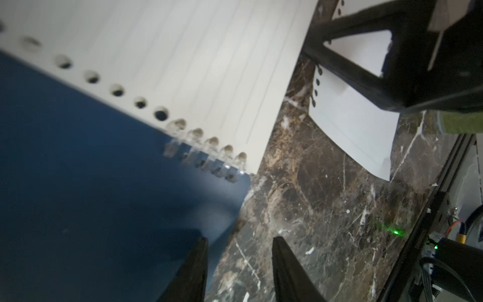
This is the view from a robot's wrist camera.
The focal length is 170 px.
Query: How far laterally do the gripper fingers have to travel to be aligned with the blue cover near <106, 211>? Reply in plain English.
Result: To line the gripper up with the blue cover near <106, 211>, it needs to move 0.061m to the left.
